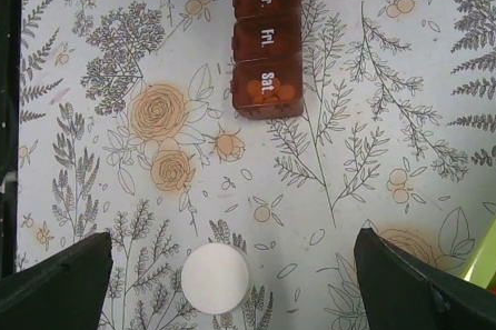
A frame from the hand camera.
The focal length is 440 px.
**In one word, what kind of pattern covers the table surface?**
Floral

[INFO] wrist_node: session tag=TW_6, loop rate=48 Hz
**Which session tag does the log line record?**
The tag is TW_6.

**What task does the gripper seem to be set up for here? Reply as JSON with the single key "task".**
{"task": "handling a pill organizer and a round white object on a table"}

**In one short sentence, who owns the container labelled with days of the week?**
The photo can't tell me who owns it.

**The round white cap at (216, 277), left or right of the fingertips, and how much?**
From here, 1.0 centimetres to the left.

